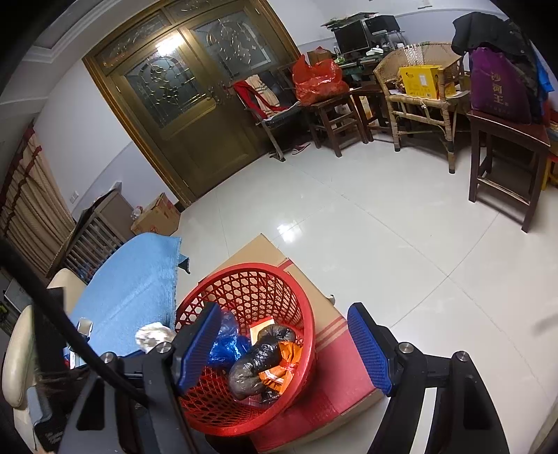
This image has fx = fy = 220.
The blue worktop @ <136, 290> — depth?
33.9 cm
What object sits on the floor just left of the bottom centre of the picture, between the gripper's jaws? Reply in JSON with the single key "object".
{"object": "basket"}
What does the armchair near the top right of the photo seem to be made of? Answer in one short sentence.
It seems to be made of wicker or cane.
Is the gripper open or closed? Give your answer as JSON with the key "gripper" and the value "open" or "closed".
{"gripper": "open"}
